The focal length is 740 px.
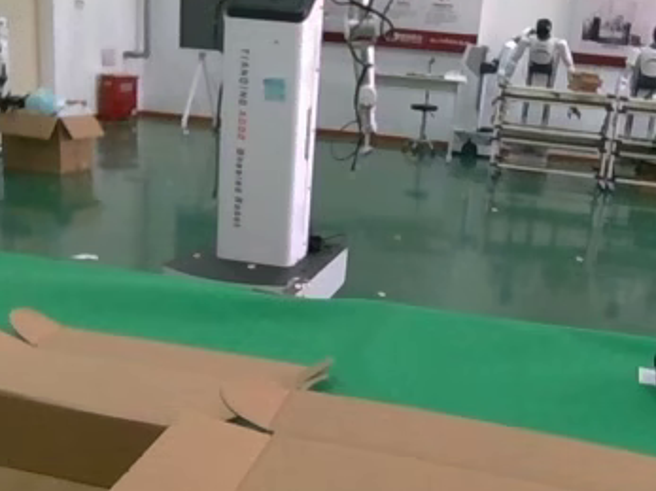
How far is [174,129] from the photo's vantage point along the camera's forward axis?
24.206 ft

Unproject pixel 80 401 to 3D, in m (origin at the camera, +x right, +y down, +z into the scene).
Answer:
(-0.155, 0.098, 0.474)

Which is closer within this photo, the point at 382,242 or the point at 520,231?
the point at 382,242

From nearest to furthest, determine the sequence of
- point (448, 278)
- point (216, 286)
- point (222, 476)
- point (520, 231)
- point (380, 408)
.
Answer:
point (222, 476)
point (380, 408)
point (216, 286)
point (448, 278)
point (520, 231)

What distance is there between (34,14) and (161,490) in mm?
6861

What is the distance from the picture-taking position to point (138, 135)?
7001 millimetres

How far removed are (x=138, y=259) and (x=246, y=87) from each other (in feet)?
4.538

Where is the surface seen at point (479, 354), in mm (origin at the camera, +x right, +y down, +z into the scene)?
(145, 104, 698)

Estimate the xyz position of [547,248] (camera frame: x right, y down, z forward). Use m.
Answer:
(1.258, 0.016, 4.168)

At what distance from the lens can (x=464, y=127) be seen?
6.708 m

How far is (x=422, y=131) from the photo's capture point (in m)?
6.804

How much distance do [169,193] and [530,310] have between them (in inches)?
102.90

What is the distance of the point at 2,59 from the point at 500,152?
3.961 m

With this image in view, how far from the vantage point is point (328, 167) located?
5.885m

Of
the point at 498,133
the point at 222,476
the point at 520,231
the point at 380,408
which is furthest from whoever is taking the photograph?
the point at 498,133

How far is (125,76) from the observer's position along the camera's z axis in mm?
7217

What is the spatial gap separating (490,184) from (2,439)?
549.0cm

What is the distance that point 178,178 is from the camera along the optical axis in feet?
17.551

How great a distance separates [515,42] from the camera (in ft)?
20.949

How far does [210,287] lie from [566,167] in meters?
6.007

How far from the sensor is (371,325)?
0.754 metres

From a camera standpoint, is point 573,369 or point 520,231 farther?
point 520,231

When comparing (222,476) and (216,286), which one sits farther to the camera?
(216,286)
